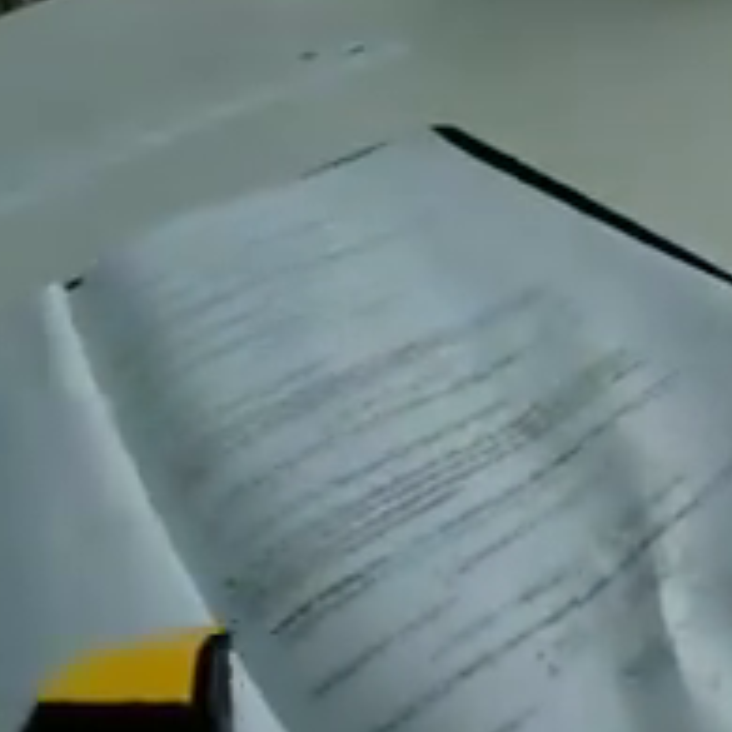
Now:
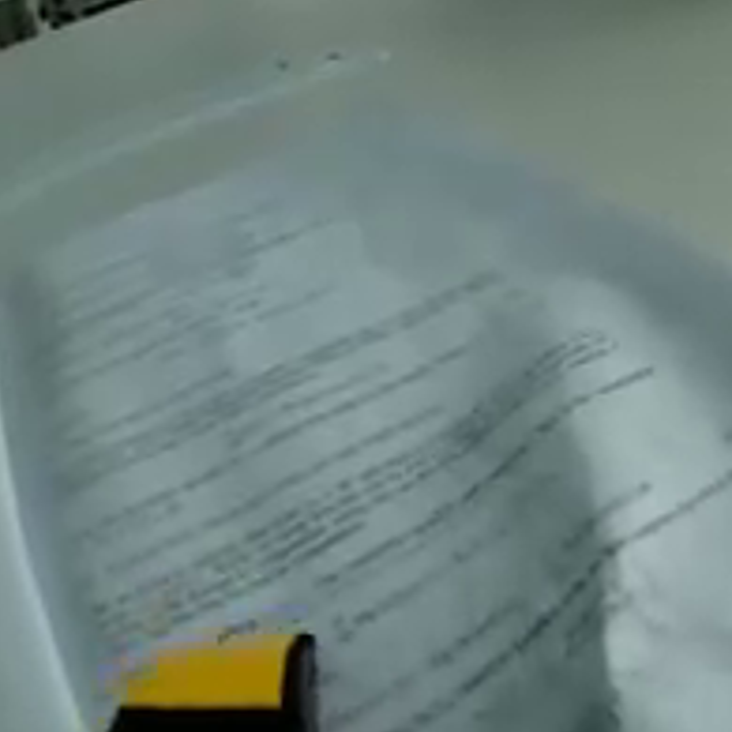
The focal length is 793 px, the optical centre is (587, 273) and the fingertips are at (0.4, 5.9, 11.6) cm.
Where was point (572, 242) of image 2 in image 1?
[608, 264]
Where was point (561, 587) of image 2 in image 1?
[616, 557]
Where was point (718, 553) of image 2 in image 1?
out of view
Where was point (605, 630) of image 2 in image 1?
[658, 591]
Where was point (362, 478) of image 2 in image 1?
[446, 458]
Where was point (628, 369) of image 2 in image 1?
[659, 375]
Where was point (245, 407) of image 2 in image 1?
[339, 395]
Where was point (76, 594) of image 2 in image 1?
[214, 559]
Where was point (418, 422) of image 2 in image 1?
[491, 413]
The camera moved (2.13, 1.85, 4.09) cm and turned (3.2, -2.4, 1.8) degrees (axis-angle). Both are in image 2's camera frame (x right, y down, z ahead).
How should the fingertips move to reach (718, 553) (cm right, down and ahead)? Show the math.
In image 1: out of view, so can't triangulate
Estimated depth ≈ 13.2 cm
Right of the camera ≈ 2.3 cm
Down from the camera ≈ 4.9 cm
From the fingertips = (right, down, depth) - fingertips = (2.3, 4.9, 13.2) - (0.4, 5.9, 11.6) = (1.9, -1.0, 1.6) cm
Is that point where the fingertips would close? no
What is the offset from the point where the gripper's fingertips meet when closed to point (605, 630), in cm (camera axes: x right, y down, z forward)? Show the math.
In image 1: (658, 591)
Lens distortion: large, but it mostly cancels out here
Corrected for the turn = (658, 591) rotated by (-3.2, 2.4, -1.8) degrees = (705, 642)
Disparity in x = 705 - 605 = 100 px
Pixels from centre = 705 - 587 = 118 px
Depth = (focal length · move right - pixels from centre · move ahead) / disparity = (793 · 2.13 - 118 · 4.09) / 100 = (1689.09 - 482.62) / 100 = 1206.47 / 100 = 12.1 cm
Right of the camera ≈ 0.3 cm
Down from the camera ≈ 5.9 cm
From the fingertips = (right, down, depth) - fingertips = (0.3, 5.9, 12.1) - (0.4, 5.9, 11.6) = (-0.1, 0.0, 0.5) cm
Is that point where the fingertips would close? maybe
